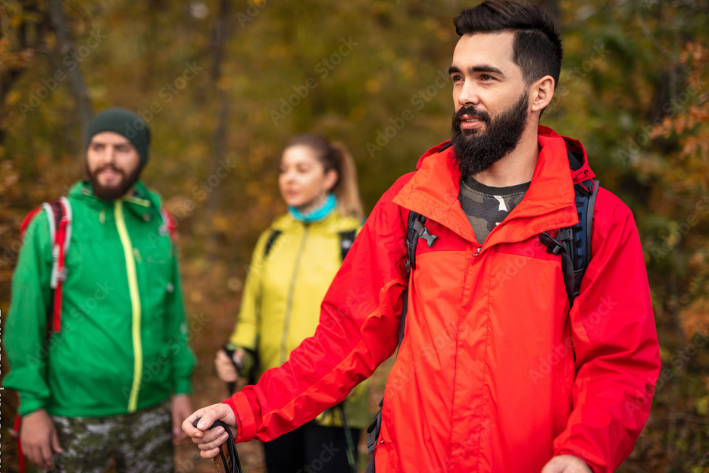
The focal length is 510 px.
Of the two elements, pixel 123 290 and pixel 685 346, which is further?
pixel 685 346

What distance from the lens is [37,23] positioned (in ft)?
17.3

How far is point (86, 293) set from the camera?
302cm

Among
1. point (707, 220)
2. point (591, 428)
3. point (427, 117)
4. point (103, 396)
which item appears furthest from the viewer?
point (427, 117)

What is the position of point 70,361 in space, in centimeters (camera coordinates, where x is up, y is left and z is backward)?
(-72, 164, -294)

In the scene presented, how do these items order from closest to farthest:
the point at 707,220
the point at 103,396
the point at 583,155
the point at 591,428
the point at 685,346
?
1. the point at 591,428
2. the point at 583,155
3. the point at 103,396
4. the point at 685,346
5. the point at 707,220

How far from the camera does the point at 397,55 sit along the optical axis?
34.9 ft

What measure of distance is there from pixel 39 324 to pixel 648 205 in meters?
7.80

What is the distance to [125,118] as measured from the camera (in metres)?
3.29

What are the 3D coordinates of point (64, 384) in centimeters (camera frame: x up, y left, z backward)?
(-85, 167, -293)

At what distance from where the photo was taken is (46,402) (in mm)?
2935

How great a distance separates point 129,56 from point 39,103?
7.16 meters

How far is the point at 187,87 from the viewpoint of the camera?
12.4 meters

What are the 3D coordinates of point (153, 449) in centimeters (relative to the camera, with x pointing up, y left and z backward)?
(-135, 128, -323)

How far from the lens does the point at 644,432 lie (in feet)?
15.1

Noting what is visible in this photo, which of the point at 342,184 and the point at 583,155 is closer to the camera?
the point at 583,155

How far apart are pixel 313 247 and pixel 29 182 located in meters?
3.72

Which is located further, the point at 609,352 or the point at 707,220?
the point at 707,220

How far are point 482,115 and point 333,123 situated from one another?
27.2 feet

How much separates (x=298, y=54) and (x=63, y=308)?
8189mm

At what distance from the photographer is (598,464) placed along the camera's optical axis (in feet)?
5.12

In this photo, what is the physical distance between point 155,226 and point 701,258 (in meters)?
4.38

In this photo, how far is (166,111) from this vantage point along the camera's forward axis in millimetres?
11491
